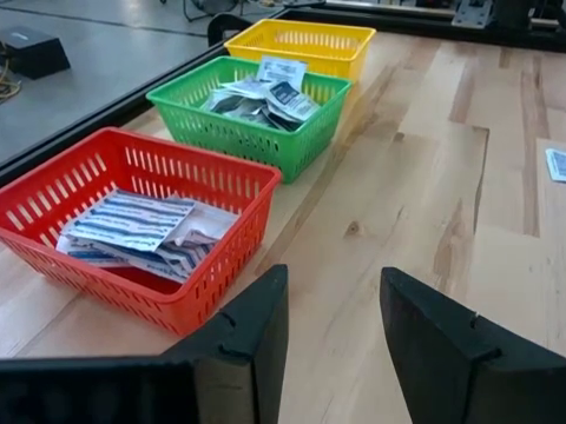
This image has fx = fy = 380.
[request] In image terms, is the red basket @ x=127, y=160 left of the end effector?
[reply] Yes
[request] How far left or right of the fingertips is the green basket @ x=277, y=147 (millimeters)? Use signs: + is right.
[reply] -31
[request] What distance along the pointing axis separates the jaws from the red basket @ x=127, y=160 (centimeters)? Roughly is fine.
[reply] 19
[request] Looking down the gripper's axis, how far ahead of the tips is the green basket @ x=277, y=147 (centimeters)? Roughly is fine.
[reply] 21
